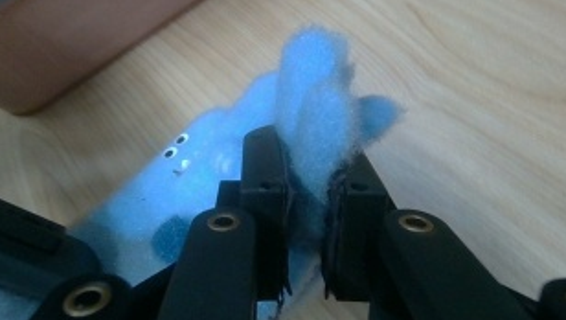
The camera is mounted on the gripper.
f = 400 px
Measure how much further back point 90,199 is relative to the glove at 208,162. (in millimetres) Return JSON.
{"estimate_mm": 89}
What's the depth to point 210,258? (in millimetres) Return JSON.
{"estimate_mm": 63}
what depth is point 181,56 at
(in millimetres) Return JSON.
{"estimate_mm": 246}
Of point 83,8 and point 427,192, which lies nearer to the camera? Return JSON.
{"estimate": "point 427,192"}
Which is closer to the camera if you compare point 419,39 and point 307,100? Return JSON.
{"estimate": "point 307,100"}
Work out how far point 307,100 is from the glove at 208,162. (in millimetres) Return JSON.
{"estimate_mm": 44}
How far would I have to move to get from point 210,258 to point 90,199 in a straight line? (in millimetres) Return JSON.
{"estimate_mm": 174}
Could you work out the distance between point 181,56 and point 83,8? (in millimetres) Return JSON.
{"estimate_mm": 61}
